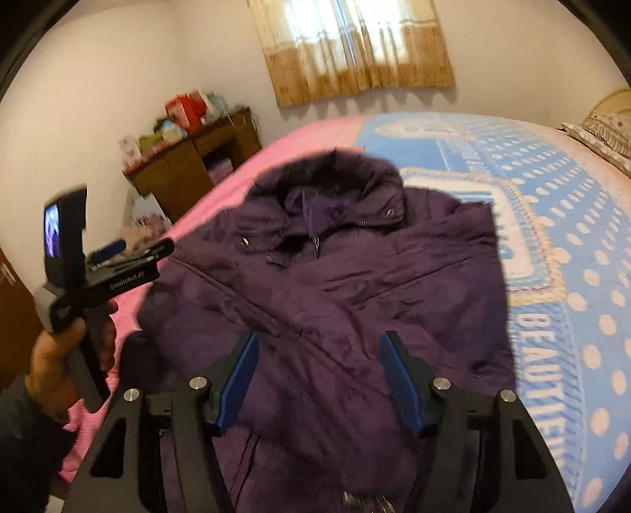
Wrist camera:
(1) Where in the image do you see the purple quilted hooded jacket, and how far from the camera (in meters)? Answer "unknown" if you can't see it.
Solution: (355, 284), 0.218 m
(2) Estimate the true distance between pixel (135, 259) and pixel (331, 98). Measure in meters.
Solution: approximately 1.984 m
